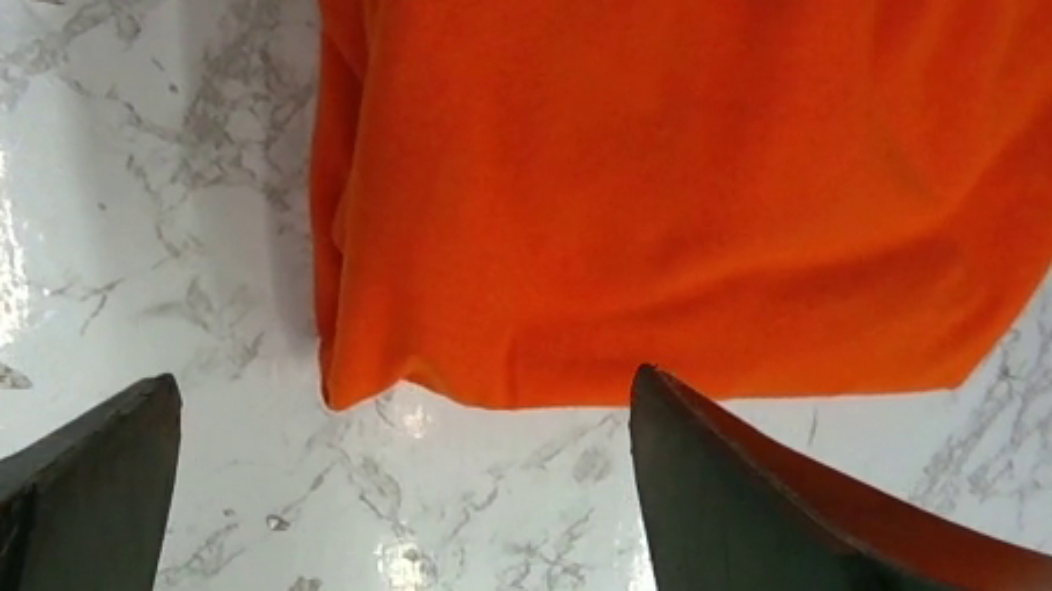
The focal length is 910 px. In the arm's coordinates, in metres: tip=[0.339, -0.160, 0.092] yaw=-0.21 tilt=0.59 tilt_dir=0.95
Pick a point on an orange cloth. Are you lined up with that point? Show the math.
Orange cloth: pixel (731, 47)
Going straight down, the gripper lands at: (345, 298)
Offset right in the image ≈ 0.086 m
Offset up in the image ≈ 0.049 m
Image right, in the arm's axes = (cos(yaw), sin(yaw)) = (cos(-0.21), sin(-0.21)) = (0.978, -0.208)
Image up, in the arm's axes = (-sin(yaw), cos(yaw)) = (0.208, 0.978)
Move = offset right * image right + offset up * image up = 0.086 * (0.978, -0.208) + 0.049 * (0.208, 0.978) = (0.094, 0.030) m
New position = tip + move = (0.339, -0.160) + (0.094, 0.030) = (0.433, -0.130) m
Distance to move = sqrt(0.094^2 + 0.030^2) = 0.099 m
Lined up (within 0.02 m)? 0.099 >= 0.02, so no
